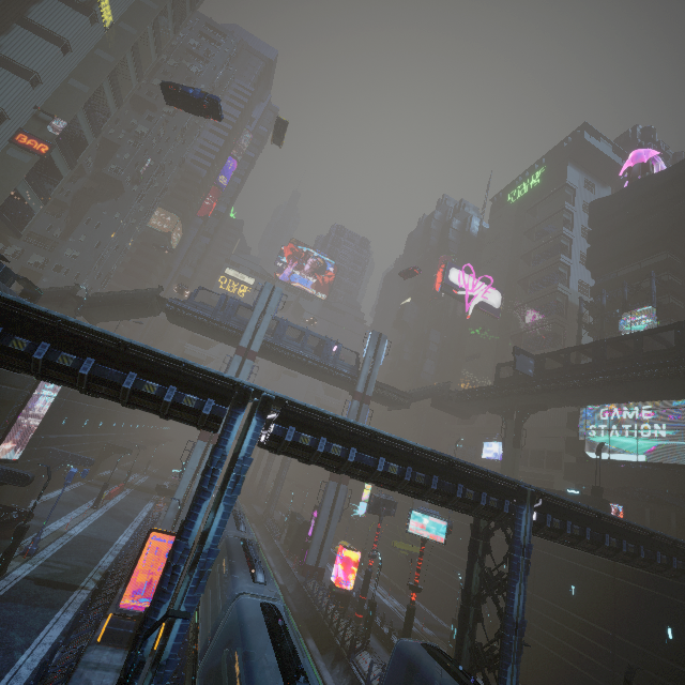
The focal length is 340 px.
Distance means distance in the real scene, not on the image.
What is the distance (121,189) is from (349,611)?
67164 millimetres

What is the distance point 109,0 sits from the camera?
43000 mm

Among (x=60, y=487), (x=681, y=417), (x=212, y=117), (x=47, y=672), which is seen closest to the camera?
(x=47, y=672)

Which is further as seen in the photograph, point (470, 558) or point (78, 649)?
point (470, 558)

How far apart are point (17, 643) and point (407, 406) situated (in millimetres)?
36361

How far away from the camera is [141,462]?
73.8 m

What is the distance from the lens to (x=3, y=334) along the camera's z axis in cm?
1070

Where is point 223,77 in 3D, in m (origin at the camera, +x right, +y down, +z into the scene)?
(-26.81, -59.51, 76.94)

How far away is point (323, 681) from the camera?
1886 centimetres

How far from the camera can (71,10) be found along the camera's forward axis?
4047cm

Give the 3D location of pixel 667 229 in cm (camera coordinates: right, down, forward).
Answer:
(3729, -1296, 3931)

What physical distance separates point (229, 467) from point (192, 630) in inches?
394

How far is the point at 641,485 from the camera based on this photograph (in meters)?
32.4

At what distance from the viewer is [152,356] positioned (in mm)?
11875

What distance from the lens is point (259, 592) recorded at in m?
16.2

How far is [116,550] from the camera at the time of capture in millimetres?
26094

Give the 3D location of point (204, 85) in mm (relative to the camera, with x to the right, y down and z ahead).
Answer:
(-27281, -51059, 67938)

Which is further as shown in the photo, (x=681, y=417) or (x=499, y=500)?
(x=681, y=417)

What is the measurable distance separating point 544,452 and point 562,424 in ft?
15.2

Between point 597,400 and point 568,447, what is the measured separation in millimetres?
10248

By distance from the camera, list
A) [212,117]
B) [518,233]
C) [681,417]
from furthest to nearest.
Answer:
[518,233] → [681,417] → [212,117]

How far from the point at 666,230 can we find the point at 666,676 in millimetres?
42148

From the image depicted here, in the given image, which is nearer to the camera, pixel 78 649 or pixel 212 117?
pixel 78 649
